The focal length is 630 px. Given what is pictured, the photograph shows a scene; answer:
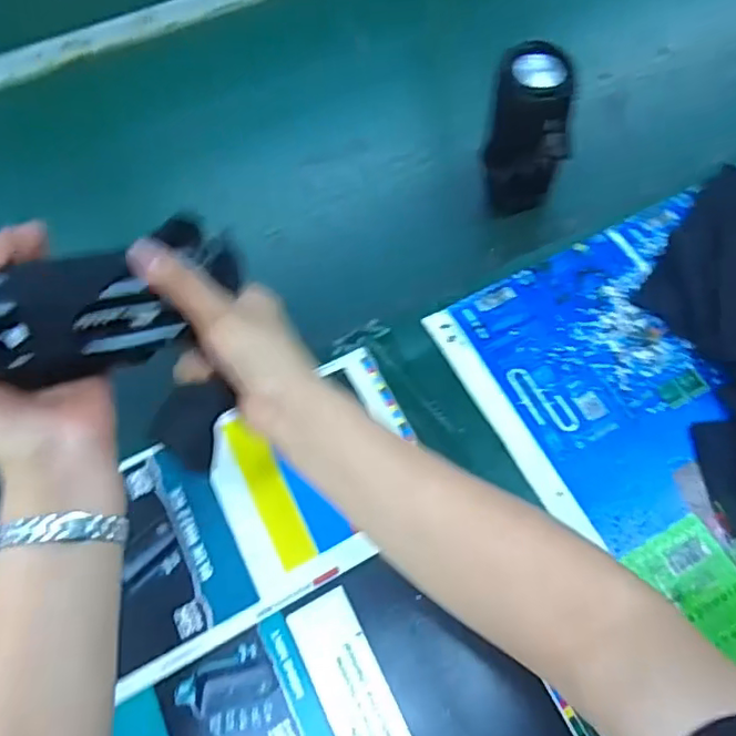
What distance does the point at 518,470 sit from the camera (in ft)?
1.510

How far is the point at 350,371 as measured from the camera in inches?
20.35

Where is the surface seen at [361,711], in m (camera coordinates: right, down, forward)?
(-0.002, 0.217, 0.404)

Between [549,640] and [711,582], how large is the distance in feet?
0.549

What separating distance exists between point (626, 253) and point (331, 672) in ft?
1.352

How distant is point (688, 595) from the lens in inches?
16.16

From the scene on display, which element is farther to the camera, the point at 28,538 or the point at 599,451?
the point at 599,451

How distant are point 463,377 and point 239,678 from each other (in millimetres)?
264

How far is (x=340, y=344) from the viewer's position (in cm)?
53.2

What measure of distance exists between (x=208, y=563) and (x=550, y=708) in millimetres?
248

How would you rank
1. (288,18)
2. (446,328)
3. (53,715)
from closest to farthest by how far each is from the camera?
(53,715)
(446,328)
(288,18)

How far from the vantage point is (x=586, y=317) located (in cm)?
51.6

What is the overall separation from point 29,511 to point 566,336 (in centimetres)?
39.1

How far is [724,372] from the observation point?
1.540 feet

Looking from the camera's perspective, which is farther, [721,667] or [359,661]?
[359,661]

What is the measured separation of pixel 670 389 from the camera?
0.480 m

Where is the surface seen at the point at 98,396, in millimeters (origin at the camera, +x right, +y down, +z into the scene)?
(-162, 17, 408)

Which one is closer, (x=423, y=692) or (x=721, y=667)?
(x=721, y=667)

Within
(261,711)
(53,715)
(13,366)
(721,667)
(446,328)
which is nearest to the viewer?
(721,667)

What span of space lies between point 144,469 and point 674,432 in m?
0.405

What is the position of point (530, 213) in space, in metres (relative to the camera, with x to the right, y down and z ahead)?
(0.157, -0.148, 0.590)

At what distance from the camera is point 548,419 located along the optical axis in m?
0.479

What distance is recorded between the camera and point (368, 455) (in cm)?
36.1
